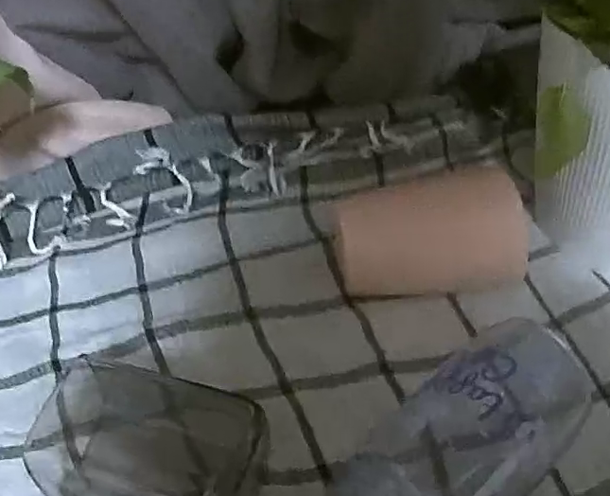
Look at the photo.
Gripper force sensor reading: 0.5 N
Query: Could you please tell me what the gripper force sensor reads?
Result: The gripper force sensor reads 0.5 N.
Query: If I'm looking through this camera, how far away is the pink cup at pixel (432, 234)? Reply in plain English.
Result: Around 12.7 inches.
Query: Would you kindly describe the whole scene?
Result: A white cloth with a dark grid pattern and a fringed edge is spread out, with several items on it. A peach-coloured, cup-like object lies on its side near a clear container with blue handwriting, and a tinted, see-through container sits at the lower left. A ribbed white object with green leaf shapes stands at the right, and grey fabric fills the background.
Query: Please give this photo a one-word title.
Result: Tabletop
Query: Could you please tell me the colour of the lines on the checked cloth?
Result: Dark grey or black
